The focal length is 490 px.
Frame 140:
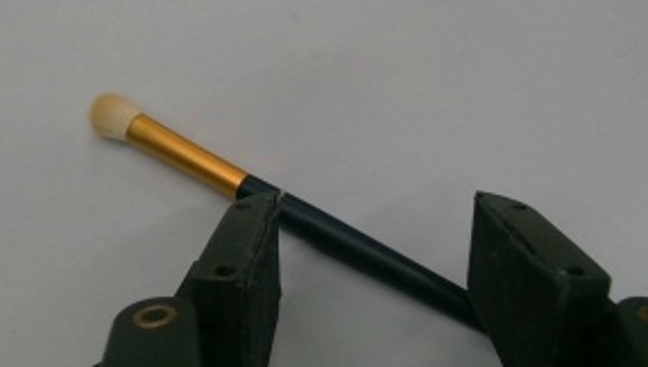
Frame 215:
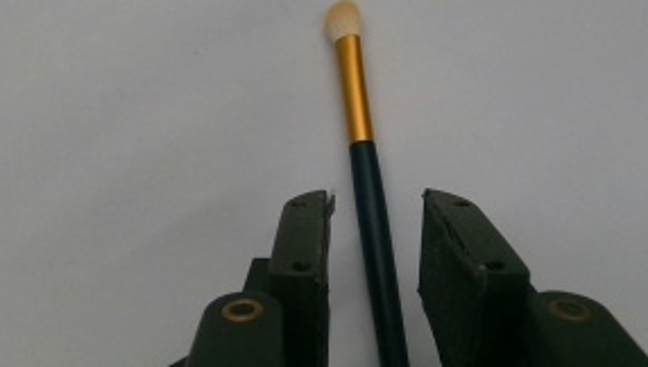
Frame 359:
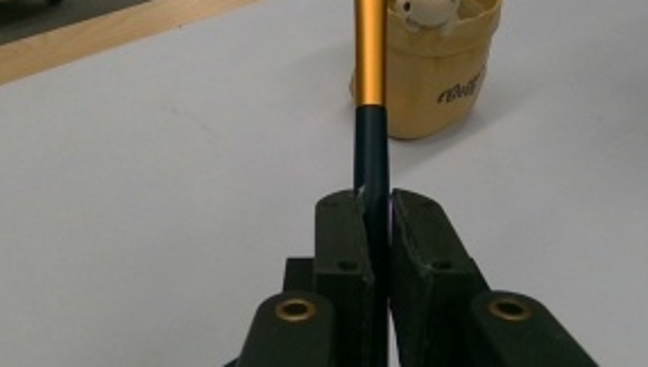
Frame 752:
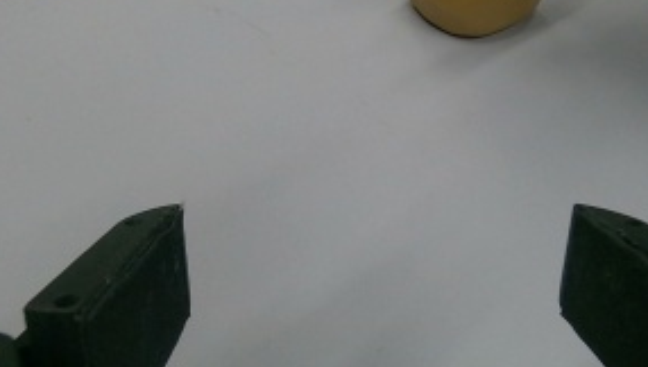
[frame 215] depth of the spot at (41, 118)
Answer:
15.2cm
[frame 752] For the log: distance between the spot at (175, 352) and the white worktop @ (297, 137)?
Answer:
11.5cm
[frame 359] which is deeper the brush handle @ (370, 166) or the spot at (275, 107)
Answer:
the spot at (275, 107)
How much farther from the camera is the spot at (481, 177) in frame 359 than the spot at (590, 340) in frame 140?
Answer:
22.1cm
